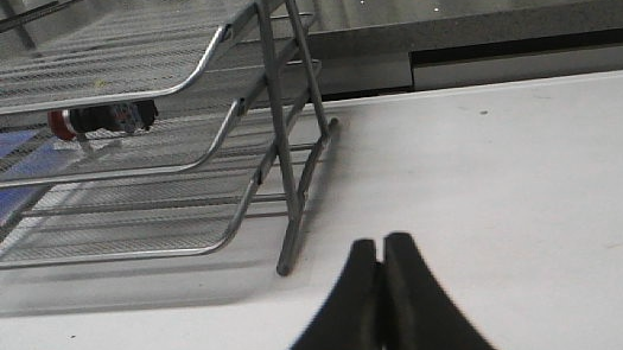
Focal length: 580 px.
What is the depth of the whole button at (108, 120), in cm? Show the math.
Actual span ≈ 8.6 cm
Edge pixels: (50, 127), (157, 115)
Span in pixels = √((157 − 50)² + (127 − 115)²) = 108 px
Distance = focal length × actual span / span in pixels = 580 × 8.6 / 108 = 46.2 cm
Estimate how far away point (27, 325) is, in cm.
43.8
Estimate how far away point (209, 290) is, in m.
0.448
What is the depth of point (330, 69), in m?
0.760
